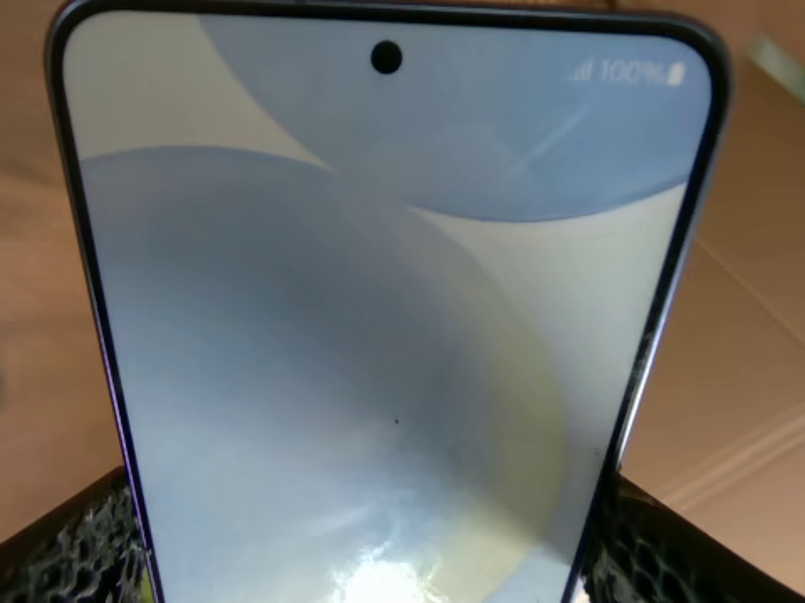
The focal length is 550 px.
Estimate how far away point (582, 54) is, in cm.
5.7
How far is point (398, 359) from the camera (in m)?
0.074
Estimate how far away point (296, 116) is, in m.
0.060
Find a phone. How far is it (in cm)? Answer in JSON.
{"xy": [386, 183], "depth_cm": 6.4}
